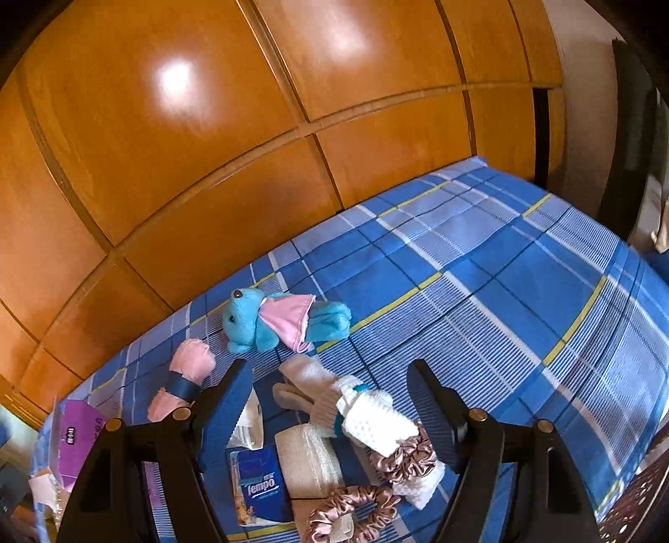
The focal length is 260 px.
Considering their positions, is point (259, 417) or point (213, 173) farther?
point (213, 173)

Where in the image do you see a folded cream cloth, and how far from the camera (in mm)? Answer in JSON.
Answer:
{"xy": [310, 463], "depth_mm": 148}

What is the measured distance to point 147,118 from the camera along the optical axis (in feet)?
0.73

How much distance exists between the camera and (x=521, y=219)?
26.4 centimetres

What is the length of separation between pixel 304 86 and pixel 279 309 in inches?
12.54

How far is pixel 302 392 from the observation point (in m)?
0.20

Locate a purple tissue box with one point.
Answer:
[80,438]

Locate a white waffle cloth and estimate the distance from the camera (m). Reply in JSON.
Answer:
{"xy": [376, 425], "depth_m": 0.135}

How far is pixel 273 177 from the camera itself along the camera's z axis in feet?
1.16

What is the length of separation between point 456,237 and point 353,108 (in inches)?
10.08

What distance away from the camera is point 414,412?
0.582ft

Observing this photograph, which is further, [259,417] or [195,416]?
[259,417]

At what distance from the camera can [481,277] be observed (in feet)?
0.77

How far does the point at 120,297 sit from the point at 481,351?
0.54 m

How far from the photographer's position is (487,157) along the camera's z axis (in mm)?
477

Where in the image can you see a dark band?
(182, 384)

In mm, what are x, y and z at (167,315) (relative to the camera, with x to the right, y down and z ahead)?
(-305, 49, 408)

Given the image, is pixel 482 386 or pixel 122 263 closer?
pixel 482 386

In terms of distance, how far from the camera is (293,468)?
152 millimetres

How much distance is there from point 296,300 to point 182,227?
23.3 cm

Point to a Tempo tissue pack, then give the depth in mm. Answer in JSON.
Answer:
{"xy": [261, 485], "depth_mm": 152}

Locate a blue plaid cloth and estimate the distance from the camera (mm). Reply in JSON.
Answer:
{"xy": [480, 284], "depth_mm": 230}

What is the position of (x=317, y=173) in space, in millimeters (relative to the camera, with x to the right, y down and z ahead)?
(-19, -185, 375)
